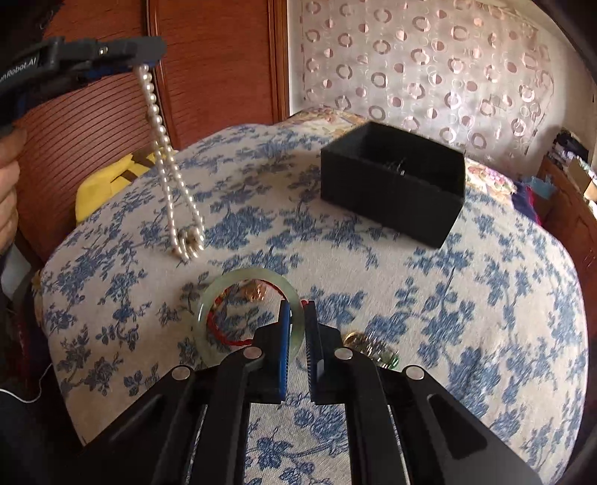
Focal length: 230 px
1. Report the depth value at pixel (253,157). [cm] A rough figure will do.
30
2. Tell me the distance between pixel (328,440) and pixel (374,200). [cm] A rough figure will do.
18
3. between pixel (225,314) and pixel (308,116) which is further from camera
pixel (308,116)
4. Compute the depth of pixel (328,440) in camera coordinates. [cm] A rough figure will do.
9
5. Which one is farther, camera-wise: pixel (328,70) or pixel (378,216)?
pixel (328,70)
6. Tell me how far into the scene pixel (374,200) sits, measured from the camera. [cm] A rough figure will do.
19
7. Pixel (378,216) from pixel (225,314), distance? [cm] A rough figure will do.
15
